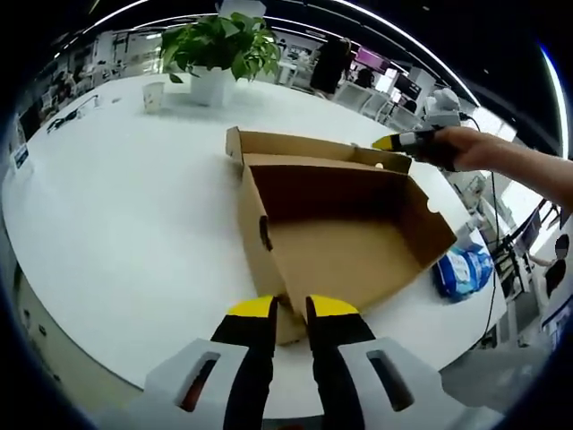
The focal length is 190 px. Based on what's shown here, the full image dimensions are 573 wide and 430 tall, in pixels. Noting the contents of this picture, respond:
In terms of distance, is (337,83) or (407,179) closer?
(407,179)

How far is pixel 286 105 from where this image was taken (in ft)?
2.063

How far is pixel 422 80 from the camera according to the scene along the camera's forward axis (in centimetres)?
395.1

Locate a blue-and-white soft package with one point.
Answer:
(464, 271)

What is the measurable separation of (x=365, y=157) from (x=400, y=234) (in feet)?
0.599

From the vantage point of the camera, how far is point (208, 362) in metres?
0.049

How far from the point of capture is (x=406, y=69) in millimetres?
4274

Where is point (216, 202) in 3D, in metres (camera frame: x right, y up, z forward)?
(-0.105, 0.014, 0.243)

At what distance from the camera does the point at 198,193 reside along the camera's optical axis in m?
0.243

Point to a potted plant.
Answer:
(219, 49)

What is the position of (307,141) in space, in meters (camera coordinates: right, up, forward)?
(0.027, 0.137, 0.346)

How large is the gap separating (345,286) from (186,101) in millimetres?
646

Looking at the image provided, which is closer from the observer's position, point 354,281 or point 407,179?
point 354,281

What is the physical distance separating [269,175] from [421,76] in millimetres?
7140

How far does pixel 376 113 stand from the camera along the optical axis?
2.353m

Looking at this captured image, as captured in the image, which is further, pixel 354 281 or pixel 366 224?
pixel 366 224

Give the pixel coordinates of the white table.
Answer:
[125,233]

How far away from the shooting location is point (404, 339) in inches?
7.10

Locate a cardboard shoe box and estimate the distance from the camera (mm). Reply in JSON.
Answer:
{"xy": [345, 237], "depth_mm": 255}

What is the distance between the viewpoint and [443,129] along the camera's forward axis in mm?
212

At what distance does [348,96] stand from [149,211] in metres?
2.213
